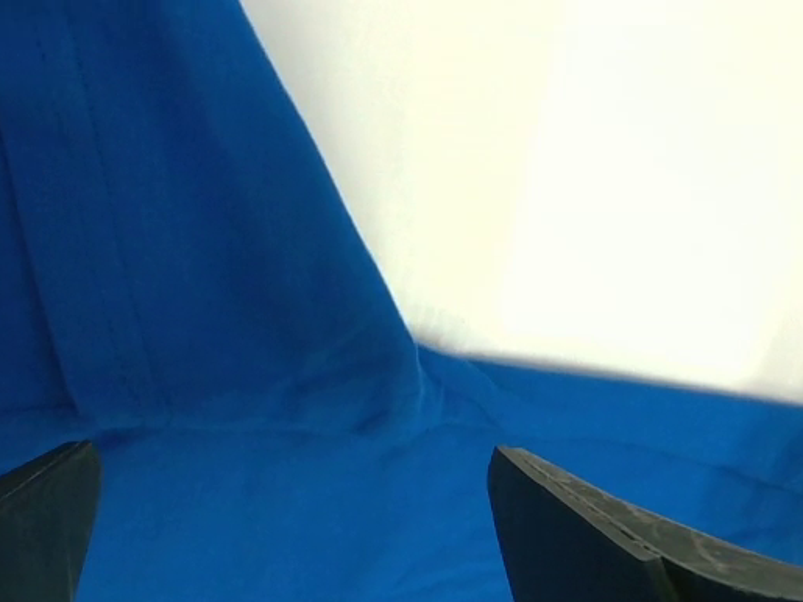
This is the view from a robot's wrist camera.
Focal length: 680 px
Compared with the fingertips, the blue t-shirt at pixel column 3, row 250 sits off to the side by six centimetres to the left.
